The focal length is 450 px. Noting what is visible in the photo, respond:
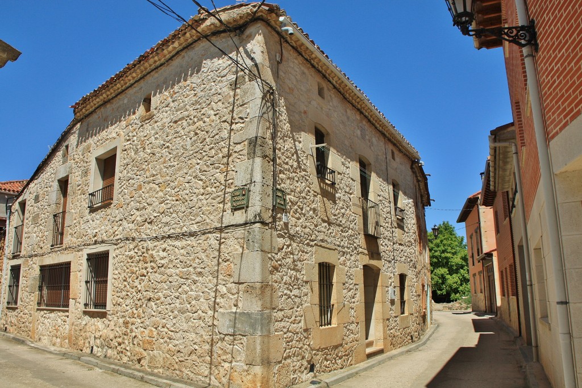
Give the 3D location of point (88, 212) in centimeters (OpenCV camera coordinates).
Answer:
(-444, 40, 978)

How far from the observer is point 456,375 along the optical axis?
8289 mm

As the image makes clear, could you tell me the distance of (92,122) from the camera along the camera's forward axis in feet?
34.4

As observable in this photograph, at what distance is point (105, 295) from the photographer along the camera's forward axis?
29.3 feet

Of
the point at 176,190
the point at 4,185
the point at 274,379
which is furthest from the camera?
the point at 4,185

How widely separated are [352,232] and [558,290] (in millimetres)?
5457

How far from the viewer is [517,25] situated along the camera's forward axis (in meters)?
5.33

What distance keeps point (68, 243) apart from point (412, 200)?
999 centimetres

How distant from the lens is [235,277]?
21.2 feet

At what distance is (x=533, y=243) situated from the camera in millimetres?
6703

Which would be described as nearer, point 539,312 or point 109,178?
point 539,312

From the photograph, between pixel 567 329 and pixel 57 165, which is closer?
pixel 567 329

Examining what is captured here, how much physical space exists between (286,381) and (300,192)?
304 cm

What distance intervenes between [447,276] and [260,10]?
105 feet

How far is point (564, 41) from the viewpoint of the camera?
12.5 feet

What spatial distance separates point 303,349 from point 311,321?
1.66 ft

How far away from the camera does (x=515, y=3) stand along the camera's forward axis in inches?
195

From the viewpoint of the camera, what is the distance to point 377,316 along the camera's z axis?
1044 centimetres

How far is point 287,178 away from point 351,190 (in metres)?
2.78

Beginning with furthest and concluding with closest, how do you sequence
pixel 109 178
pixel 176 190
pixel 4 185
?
1. pixel 4 185
2. pixel 109 178
3. pixel 176 190

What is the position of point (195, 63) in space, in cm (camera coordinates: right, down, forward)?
(-170, -234, 797)

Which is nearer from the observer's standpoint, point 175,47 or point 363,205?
point 175,47

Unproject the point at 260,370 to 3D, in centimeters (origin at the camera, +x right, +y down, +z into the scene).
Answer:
(-42, 239, 602)
